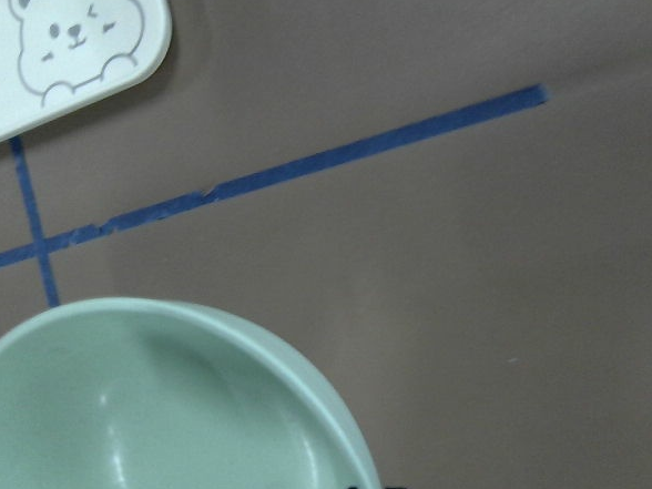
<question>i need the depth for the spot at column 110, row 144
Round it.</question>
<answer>Depth: 32 cm.</answer>
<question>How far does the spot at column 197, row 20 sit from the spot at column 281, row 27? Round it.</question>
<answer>Roughly 5 cm in a straight line.</answer>
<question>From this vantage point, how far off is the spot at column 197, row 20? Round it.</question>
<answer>30 cm.</answer>
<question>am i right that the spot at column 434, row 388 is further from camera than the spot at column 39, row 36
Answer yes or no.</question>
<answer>No.</answer>
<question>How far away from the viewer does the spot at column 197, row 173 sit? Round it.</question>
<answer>The spot at column 197, row 173 sits about 30 cm away.</answer>
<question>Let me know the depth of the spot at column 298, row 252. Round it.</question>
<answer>Somewhere near 28 cm.</answer>
